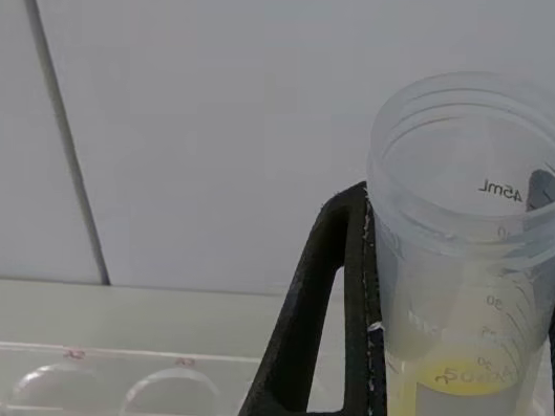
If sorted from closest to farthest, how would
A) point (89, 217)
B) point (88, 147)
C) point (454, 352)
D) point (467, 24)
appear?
point (454, 352)
point (467, 24)
point (88, 147)
point (89, 217)

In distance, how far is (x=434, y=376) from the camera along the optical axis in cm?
11.2

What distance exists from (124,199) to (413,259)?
248 millimetres

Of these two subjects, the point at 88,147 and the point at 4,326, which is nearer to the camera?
the point at 88,147

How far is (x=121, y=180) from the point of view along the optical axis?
325mm

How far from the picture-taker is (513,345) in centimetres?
10.6

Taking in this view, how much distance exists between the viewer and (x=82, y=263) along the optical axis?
1.193 ft

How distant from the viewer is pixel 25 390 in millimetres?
293

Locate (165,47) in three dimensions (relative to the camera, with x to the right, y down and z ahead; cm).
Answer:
(-4.2, -6.2, 28.0)

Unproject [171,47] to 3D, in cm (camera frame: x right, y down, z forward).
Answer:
(-3.9, -6.2, 28.0)

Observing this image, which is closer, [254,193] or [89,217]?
[254,193]

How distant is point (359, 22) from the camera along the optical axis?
262mm

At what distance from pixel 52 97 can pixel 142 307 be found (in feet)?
0.364

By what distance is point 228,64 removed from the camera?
0.921ft

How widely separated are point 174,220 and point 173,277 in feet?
0.123

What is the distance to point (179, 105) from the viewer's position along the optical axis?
0.970ft

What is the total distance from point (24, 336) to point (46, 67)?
0.130 meters

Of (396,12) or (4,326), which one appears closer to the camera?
(396,12)

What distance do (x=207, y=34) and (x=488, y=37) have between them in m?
0.108

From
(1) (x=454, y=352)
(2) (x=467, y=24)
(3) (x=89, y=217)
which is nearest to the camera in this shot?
(1) (x=454, y=352)

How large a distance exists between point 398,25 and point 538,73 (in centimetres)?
6.0

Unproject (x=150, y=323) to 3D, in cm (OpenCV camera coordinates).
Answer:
(-5.9, 5.6, 34.6)

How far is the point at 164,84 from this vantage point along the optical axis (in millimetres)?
290
